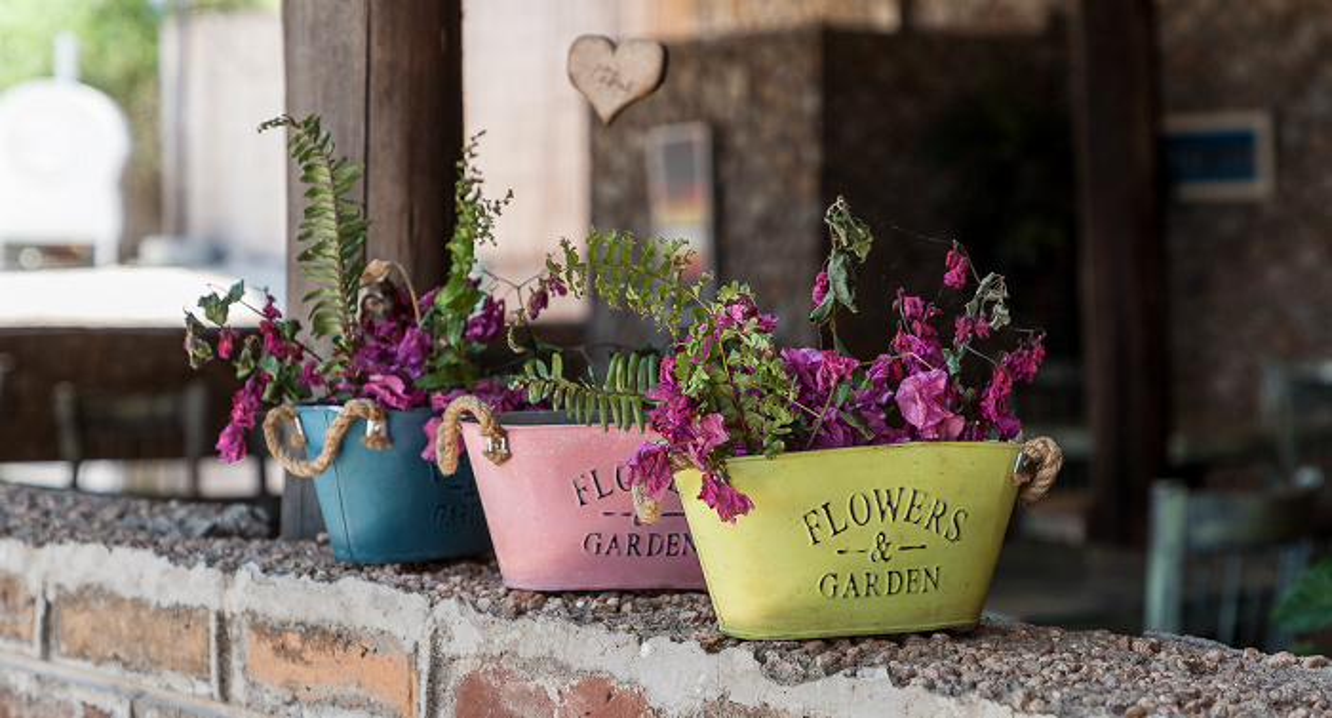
Quick one: is the heart-shaped wood ornament at column 615, row 71 under 6cm wide? True or false?
Answer: False
From the camera, how far is the pink metal planter at column 568, row 505 (cm)? Just the number.
Answer: 172
what is distance between the heart-shaped wood ornament at column 615, row 71 and the teal metal planter at column 392, row 494
I need it in cm. Just the number.
Answer: 41
